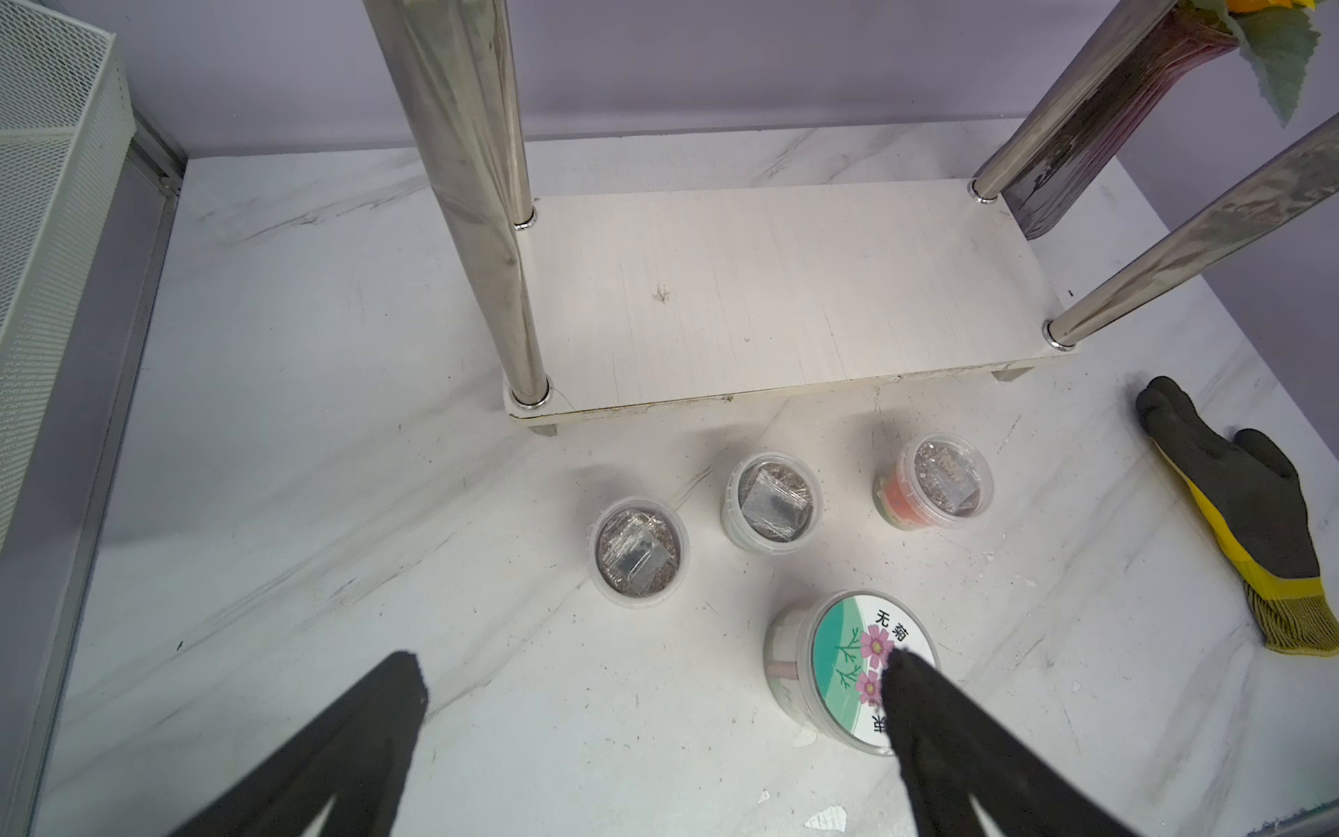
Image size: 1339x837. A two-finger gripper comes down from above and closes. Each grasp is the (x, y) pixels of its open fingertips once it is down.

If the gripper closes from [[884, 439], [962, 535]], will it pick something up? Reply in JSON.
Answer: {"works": true}

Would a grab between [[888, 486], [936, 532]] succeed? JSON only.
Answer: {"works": false, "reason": "too_narrow"}

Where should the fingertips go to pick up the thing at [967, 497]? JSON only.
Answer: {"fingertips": [[891, 437], [953, 544]]}

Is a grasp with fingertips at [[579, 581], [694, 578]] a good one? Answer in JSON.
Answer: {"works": true}

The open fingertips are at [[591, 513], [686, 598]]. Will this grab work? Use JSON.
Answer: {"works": true}

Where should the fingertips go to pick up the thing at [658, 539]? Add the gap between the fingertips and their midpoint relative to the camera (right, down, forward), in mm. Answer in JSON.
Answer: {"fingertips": [[580, 529], [693, 585]], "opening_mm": 90, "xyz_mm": [-17, 98, 343]}

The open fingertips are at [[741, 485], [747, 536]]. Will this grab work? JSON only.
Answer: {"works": false, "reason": "too_narrow"}

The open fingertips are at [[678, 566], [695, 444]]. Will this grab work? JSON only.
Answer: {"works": false, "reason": "misses"}

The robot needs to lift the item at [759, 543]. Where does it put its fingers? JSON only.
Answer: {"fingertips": [[727, 460], [799, 562]]}

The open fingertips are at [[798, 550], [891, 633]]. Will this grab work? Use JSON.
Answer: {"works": false, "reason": "finger_hits_object"}

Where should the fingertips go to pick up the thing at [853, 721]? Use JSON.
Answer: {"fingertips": [[812, 589], [854, 753]]}

